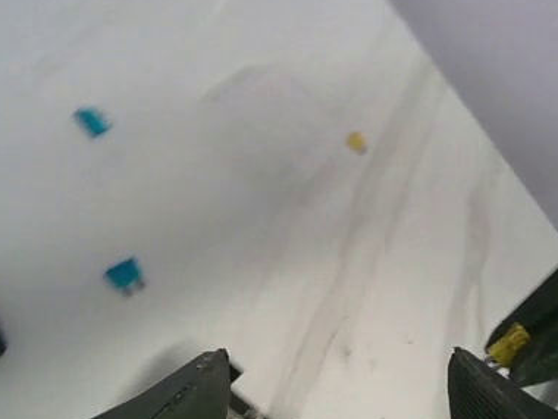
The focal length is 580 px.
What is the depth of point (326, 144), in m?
0.497
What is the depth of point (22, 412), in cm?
26.3
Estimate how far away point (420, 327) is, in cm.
46.0
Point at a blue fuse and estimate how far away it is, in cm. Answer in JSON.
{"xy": [91, 119], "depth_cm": 35.9}
